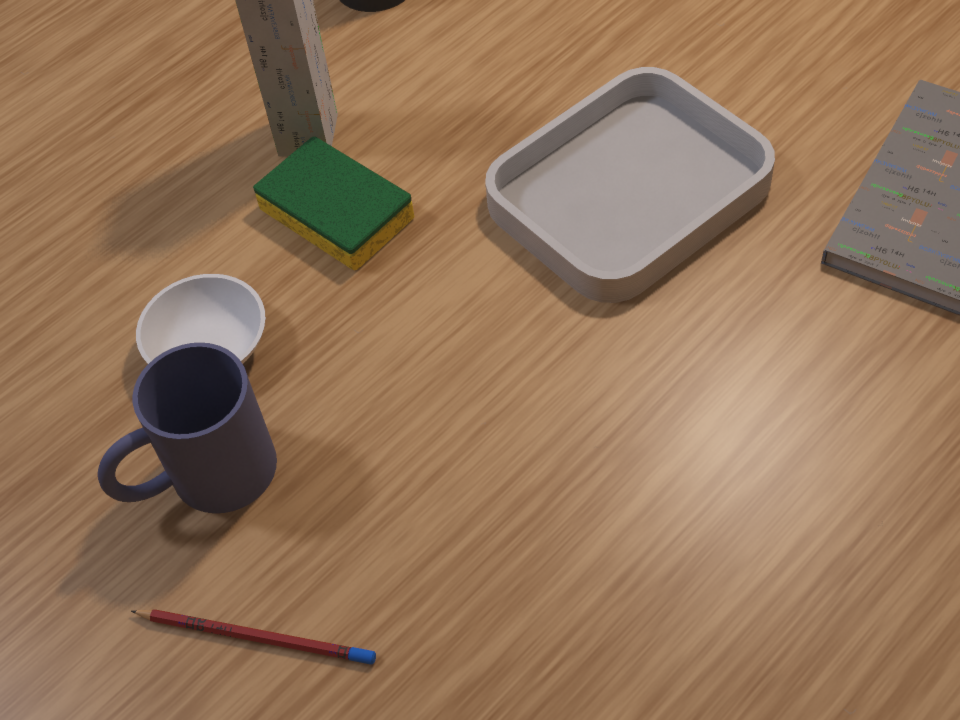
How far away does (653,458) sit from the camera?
32.19 inches

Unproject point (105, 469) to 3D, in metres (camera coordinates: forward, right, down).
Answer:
(0.762, -0.214, 0.062)

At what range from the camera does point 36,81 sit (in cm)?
105.3

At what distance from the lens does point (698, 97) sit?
95.6 cm

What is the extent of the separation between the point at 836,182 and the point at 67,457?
0.551m

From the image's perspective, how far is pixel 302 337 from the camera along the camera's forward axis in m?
0.890

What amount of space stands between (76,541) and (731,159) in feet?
1.682

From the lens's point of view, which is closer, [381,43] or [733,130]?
[733,130]

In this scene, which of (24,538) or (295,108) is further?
(295,108)

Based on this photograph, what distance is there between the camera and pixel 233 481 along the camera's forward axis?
793 millimetres

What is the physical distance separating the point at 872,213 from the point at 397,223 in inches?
12.69

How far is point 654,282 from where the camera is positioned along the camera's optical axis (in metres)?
0.895

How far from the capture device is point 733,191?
90.3 cm

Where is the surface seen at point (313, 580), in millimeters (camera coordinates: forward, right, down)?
(786, -98, 130)

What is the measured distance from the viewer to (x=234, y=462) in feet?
2.559

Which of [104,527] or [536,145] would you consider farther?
[536,145]

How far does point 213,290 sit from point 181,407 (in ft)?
0.354
